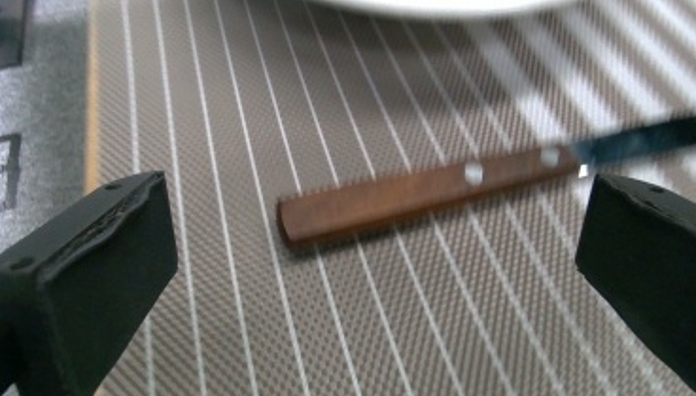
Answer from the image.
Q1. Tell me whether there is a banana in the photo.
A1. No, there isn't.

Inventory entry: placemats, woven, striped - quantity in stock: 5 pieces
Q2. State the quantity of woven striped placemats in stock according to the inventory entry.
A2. The entry lists 5 pieces in stock.

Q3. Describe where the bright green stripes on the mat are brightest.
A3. The stripes on the mat are whitish, not bright green.

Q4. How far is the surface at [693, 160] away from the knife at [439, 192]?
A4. 0.097 metres.

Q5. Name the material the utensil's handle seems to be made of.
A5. Wood

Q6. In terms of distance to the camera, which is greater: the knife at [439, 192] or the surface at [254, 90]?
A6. The surface at [254, 90].

